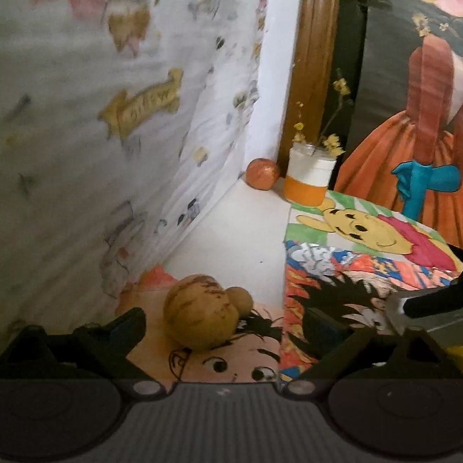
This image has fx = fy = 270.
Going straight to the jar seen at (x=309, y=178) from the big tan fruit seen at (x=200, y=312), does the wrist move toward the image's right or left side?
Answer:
right
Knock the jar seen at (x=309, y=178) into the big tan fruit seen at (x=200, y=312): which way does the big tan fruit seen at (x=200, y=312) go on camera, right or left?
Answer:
left
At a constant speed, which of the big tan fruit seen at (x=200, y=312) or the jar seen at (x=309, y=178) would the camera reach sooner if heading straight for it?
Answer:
the big tan fruit
